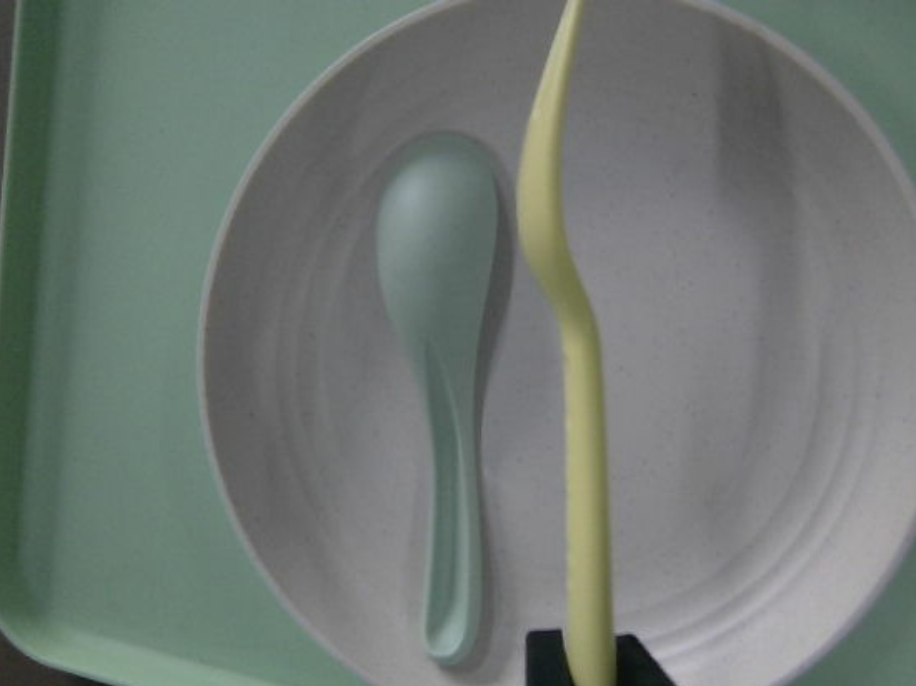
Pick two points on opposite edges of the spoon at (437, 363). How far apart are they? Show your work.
Actual size ≈ 14.5 cm
Endpoints: (437, 134), (437, 660)
Size in the image = 660 − 134 = 526 px
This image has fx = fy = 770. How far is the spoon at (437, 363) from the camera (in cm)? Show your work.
Distance from the camera = focal length × actual size / size in the image = 770 × 14.5 / 526 = 21.2 cm
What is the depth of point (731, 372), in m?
0.209
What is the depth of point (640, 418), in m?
0.215
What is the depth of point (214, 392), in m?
0.214
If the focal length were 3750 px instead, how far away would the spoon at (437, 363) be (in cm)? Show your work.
Distance from the camera = focal length × actual size / size in the image = 3750 × 14.5 / 526 = 103.4 cm
